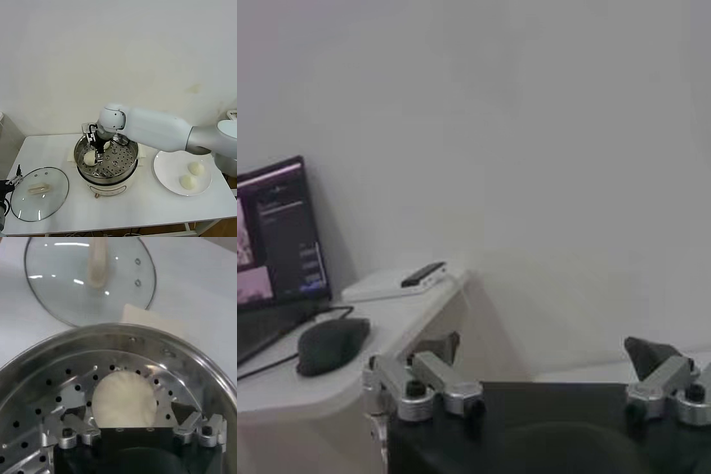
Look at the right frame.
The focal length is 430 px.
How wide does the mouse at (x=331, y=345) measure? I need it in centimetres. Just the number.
8.1

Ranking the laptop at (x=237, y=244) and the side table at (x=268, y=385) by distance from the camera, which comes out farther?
laptop

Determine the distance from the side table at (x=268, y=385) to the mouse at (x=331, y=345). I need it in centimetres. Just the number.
8.0

